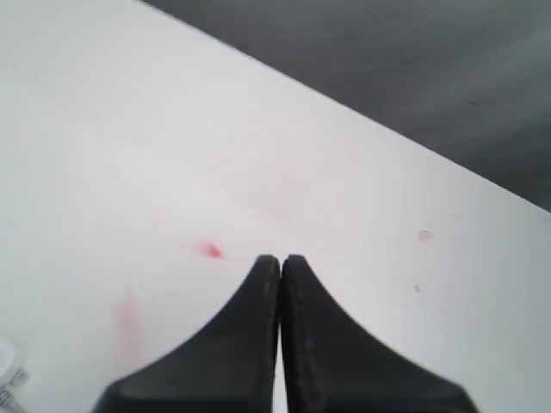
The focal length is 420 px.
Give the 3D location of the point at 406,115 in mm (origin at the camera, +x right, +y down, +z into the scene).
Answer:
(292, -163, 942)

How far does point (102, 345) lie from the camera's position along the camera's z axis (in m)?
0.39

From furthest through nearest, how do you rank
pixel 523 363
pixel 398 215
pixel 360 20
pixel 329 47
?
pixel 329 47
pixel 360 20
pixel 398 215
pixel 523 363

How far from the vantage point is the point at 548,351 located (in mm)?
454

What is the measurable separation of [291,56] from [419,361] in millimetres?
715

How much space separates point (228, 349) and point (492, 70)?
85.5 centimetres

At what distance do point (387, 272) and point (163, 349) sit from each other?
251mm

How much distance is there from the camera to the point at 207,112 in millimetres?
564

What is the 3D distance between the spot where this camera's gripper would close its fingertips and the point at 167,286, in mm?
336

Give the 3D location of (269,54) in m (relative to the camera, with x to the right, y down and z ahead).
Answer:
(-0.011, -0.310, 0.978)

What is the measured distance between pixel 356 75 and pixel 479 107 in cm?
25.4

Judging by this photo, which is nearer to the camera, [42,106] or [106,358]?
[106,358]

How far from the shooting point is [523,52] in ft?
2.40

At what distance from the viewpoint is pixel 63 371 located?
377 mm

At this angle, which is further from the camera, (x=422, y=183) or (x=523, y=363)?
(x=422, y=183)

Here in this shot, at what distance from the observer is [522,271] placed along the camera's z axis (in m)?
0.50

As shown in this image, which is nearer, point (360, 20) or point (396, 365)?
point (396, 365)

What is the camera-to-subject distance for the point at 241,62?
62.5 cm

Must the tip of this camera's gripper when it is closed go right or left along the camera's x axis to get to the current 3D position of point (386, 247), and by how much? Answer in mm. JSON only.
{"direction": "right", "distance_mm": 129}

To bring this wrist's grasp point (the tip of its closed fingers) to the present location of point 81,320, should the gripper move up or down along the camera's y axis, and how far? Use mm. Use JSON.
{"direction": "down", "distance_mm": 89}

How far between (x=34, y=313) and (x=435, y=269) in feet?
1.37

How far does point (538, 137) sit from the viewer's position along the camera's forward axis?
83.4 centimetres

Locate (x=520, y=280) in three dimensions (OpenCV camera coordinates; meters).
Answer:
(0.285, 0.105, 0.497)

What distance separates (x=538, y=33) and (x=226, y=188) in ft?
1.92

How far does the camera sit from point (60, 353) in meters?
0.38

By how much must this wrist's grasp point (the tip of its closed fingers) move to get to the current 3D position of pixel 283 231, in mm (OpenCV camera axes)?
(9, 15, 365)

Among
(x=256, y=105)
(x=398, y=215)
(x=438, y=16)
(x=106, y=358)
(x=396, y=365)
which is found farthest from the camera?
(x=438, y=16)
